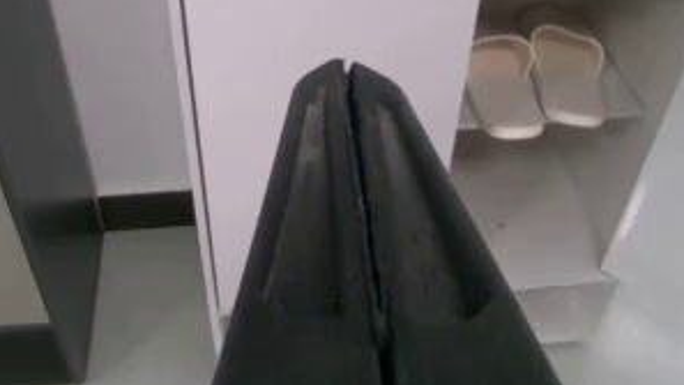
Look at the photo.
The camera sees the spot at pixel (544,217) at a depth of 0.938 metres.
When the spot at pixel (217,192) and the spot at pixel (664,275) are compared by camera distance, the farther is the spot at pixel (664,275).
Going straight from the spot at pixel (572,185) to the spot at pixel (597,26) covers 0.208 metres.
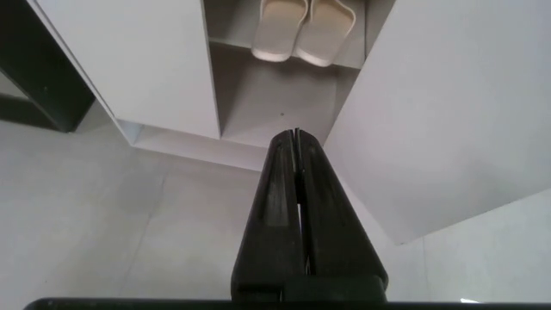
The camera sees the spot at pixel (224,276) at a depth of 0.647 metres.
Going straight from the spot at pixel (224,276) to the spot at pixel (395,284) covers 0.399 metres.
